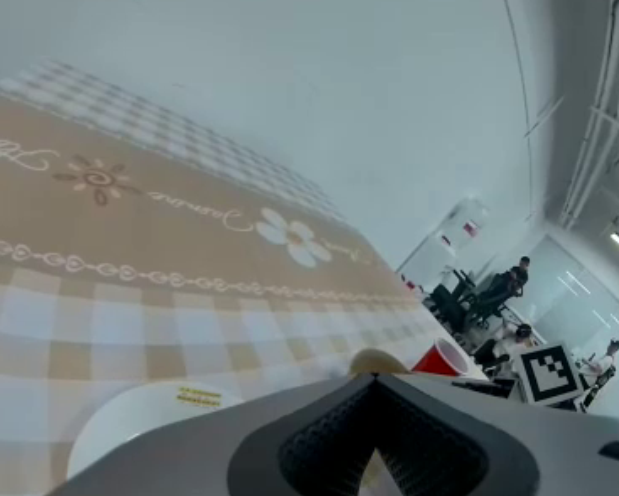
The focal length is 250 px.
**How far is pixel [255, 248] from where the picture was taken?**
approximately 42.0 centimetres

**Pixel [410, 361] to pixel [221, 368], how far?**
approximately 32.0 centimetres

**What distance is pixel [410, 361] from the camera at?**
approximately 39.8 centimetres

**how about the small yellow label at [198, 397], is it farther than 10 centimetres from the camera**
yes

**Distance from the small yellow label at [198, 397] to pixel [447, 301]?**
approximately 235.9 centimetres

**Find the real distance, not the image one, between pixel [255, 248] and pixel [358, 193].**
approximately 98.3 centimetres

